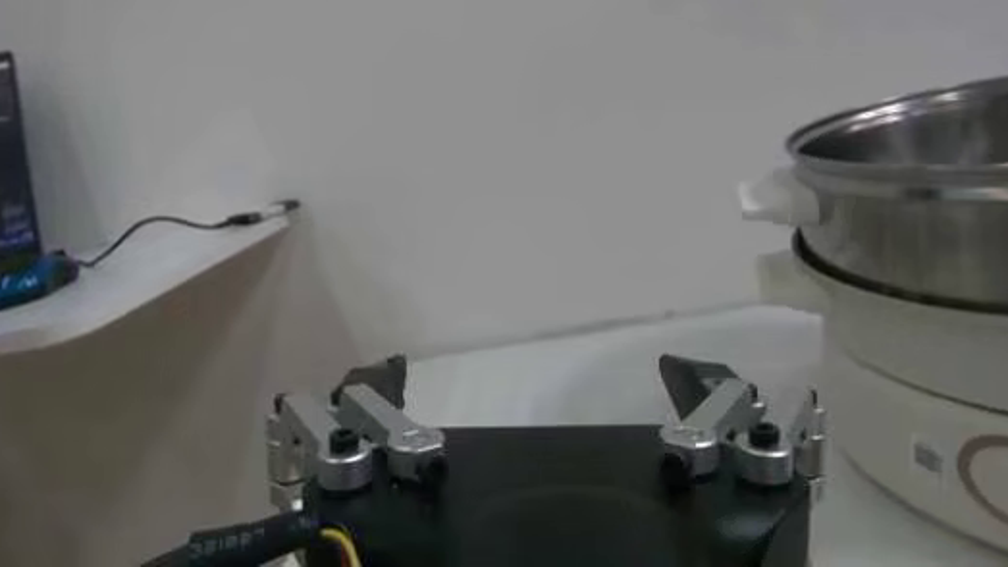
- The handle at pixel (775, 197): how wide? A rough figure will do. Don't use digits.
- Forty-seven millimetres.
